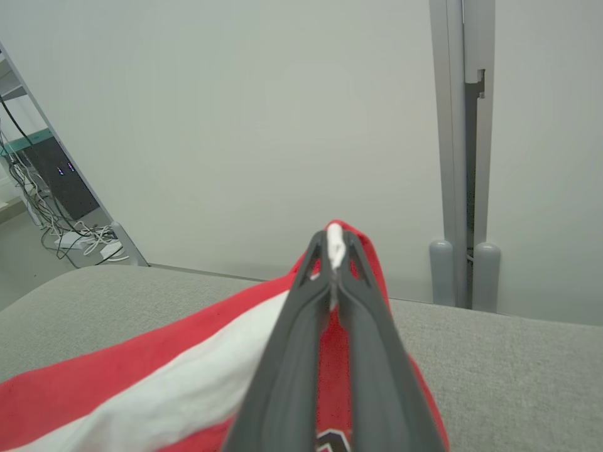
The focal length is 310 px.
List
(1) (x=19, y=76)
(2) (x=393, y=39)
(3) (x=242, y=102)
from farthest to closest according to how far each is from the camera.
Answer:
1. (1) (x=19, y=76)
2. (3) (x=242, y=102)
3. (2) (x=393, y=39)

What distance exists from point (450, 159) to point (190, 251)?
0.764 meters

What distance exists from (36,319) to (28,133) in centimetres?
157.9

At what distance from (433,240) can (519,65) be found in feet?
0.932

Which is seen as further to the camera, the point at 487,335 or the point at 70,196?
the point at 70,196

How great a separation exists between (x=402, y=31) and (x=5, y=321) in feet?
2.113

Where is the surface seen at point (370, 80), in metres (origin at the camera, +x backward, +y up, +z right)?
(-0.416, 0.202, 0.096)

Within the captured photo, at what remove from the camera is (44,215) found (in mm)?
1675

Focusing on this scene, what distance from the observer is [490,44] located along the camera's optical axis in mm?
325

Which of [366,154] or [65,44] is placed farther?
[65,44]

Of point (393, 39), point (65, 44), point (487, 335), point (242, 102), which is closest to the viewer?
point (487, 335)

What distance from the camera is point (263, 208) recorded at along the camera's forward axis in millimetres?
677

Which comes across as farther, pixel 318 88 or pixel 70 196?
pixel 70 196

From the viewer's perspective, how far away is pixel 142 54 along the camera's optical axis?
59.5cm

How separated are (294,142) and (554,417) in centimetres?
48.6

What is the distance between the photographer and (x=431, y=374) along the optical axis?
20.5cm

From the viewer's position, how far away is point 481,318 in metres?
0.241

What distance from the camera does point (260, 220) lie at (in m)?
0.705

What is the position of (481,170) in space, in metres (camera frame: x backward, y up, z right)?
(-0.409, 0.080, 0.255)

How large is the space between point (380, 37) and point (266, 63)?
184 mm

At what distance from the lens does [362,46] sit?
39.6 cm

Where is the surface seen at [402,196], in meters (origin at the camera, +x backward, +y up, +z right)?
(-0.493, 0.050, 0.166)

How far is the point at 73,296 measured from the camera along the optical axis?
456mm
